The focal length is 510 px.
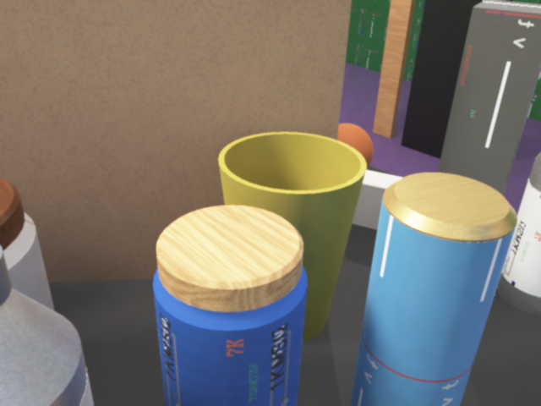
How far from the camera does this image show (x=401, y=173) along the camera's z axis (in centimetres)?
270.0

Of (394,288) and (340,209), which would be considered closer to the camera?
(394,288)

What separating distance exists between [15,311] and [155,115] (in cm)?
17.5

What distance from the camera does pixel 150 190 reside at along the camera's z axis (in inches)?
13.12

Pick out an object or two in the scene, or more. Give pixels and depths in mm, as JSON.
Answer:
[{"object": "can", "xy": [430, 289], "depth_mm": 199}]

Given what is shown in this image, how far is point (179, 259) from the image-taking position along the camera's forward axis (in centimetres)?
20.1

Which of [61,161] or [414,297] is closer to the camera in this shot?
[414,297]

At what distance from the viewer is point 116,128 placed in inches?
12.21

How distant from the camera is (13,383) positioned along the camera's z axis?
0.492 feet

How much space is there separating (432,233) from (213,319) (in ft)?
0.29

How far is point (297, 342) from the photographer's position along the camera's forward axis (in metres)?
0.22

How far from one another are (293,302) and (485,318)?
8.3 cm

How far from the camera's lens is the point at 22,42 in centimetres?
28.1

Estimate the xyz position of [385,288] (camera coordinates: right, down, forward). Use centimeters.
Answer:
(4.9, 3.6, 21.4)

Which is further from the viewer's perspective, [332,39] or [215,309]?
[332,39]

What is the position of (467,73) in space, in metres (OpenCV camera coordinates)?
(0.128, -0.084, 0.328)

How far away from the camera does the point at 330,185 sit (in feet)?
1.04

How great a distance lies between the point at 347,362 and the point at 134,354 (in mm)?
128
